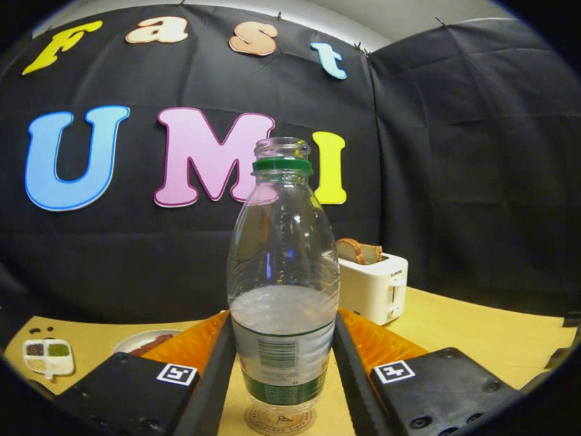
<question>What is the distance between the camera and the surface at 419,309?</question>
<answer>Roughly 0.489 m from the viewpoint.</answer>
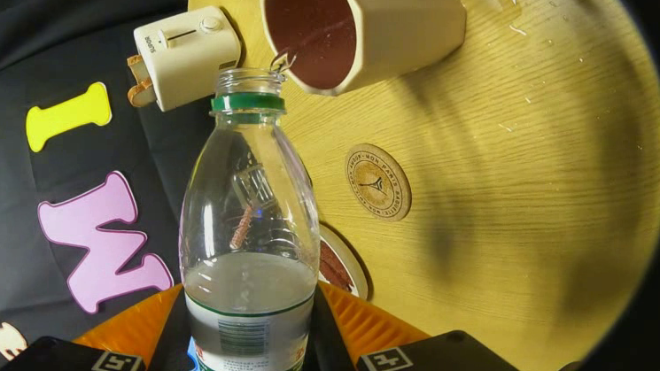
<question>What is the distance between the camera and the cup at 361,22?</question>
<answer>Roughly 0.093 m from the viewpoint.</answer>
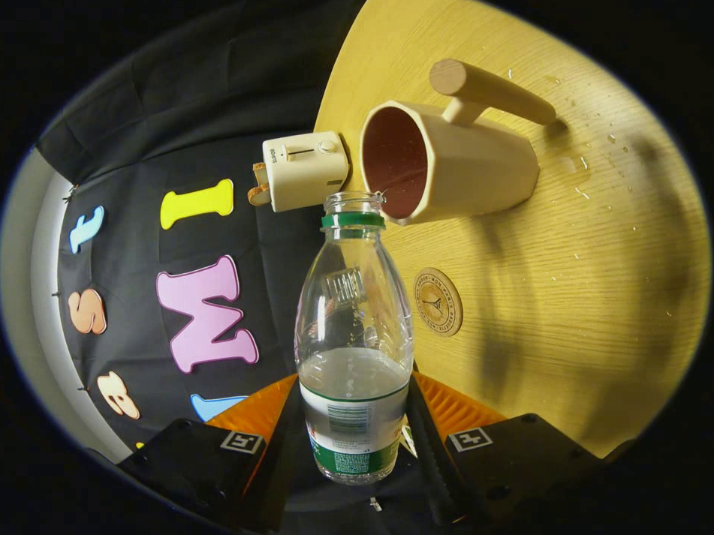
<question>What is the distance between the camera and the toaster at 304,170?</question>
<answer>Roughly 0.397 m from the viewpoint.</answer>
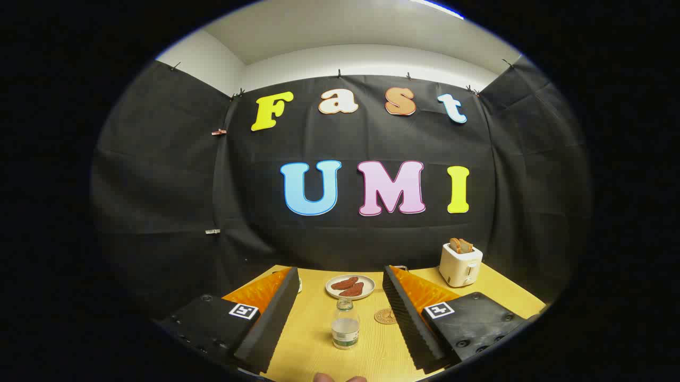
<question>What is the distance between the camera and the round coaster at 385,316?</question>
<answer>Roughly 0.405 m from the viewpoint.</answer>
